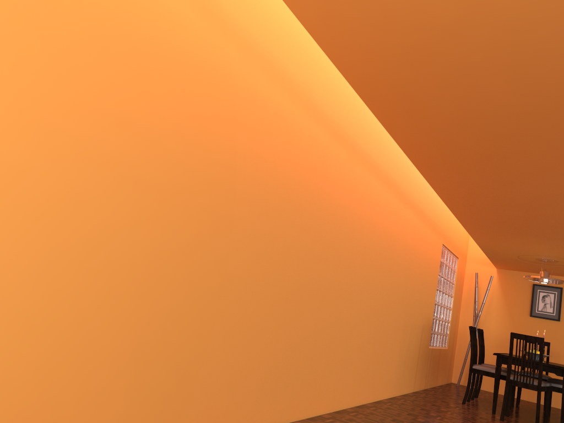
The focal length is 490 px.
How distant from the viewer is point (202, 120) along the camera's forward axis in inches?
80.3

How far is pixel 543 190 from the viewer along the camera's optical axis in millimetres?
3227

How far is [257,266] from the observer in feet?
8.10

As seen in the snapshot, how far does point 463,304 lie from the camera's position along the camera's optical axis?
720 cm

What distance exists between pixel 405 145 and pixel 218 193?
4.23 feet

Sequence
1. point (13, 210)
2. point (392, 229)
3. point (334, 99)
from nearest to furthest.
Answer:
point (13, 210) < point (334, 99) < point (392, 229)

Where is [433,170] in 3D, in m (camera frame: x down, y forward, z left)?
(-0.27, 3.25, -1.01)

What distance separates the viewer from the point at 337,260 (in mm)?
3304

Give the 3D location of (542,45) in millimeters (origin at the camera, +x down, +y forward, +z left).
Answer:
(-576, 1699, -907)

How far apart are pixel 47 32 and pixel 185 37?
601 mm

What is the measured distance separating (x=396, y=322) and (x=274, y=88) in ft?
9.42

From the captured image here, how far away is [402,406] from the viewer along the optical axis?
4212mm

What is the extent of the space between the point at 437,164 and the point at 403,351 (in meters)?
2.40

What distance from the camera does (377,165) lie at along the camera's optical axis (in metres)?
3.82

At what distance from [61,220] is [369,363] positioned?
3.11 metres

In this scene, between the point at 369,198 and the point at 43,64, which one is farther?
the point at 369,198

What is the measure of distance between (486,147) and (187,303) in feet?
5.96

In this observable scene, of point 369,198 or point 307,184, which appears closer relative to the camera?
point 307,184

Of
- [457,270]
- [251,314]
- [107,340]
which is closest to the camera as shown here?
[107,340]

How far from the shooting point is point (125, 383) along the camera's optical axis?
1780mm

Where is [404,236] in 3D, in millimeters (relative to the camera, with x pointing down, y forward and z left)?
(235, 4571, -1147)

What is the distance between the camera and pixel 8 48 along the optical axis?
134 cm
